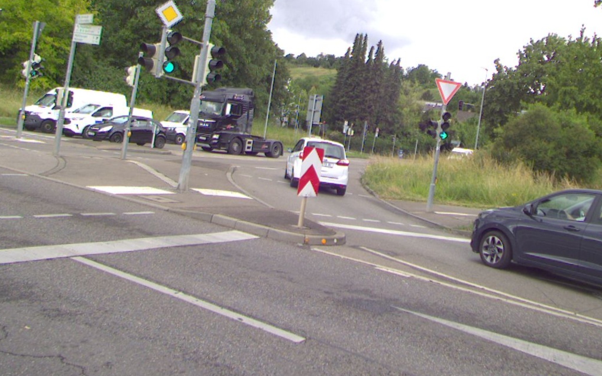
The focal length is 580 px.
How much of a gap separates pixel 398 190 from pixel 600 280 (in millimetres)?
13342

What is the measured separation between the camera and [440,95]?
1744cm

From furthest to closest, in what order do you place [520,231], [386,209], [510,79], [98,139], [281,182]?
[510,79]
[98,139]
[281,182]
[386,209]
[520,231]

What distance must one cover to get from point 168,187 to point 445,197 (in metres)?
11.8

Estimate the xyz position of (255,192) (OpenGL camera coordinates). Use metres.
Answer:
(-1.14, -0.09, -15.14)

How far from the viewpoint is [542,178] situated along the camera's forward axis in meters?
25.2

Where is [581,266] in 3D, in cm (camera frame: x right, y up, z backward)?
(396, -107, -806)

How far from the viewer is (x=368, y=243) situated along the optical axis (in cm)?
951

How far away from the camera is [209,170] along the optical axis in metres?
19.4

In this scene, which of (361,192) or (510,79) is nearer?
(361,192)

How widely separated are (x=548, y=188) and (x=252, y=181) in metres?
12.5

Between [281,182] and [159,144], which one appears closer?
[281,182]

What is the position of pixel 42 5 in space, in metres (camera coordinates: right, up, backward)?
(-20.35, 13.97, -46.85)

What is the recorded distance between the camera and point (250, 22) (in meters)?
59.7

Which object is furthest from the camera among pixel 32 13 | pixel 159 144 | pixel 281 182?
pixel 32 13

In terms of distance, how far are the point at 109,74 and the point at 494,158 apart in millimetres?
39107

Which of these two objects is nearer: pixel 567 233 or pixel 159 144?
pixel 567 233

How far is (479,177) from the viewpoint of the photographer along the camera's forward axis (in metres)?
24.9

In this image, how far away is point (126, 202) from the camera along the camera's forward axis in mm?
10313

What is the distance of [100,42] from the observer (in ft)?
53.5

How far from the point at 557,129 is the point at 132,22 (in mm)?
42272

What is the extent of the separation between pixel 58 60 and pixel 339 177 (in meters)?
38.4

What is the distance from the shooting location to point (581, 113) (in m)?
32.1
